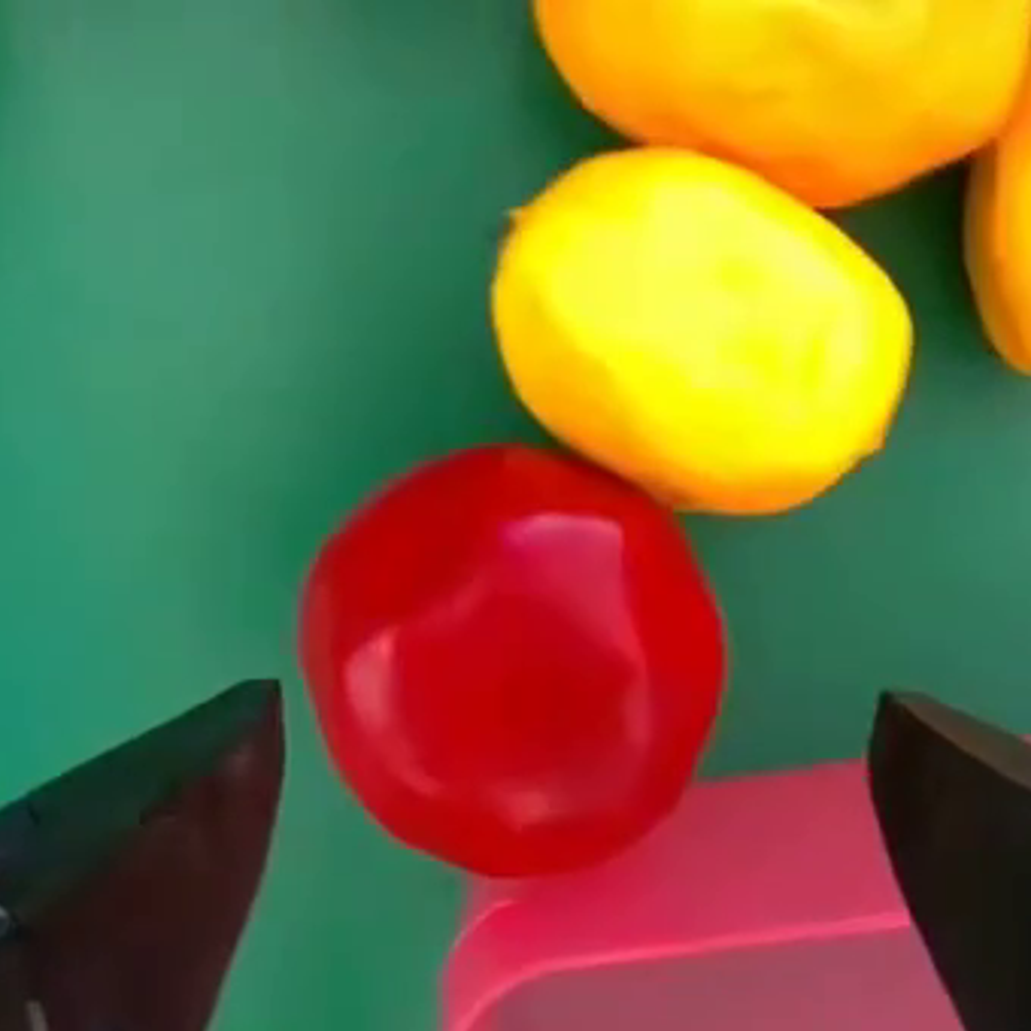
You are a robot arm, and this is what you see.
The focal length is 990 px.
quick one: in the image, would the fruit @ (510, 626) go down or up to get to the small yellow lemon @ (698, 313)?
Up
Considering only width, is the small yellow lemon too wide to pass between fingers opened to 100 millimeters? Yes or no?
No
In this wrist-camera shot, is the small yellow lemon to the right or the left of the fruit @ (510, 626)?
Right
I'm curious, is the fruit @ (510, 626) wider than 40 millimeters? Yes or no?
Yes
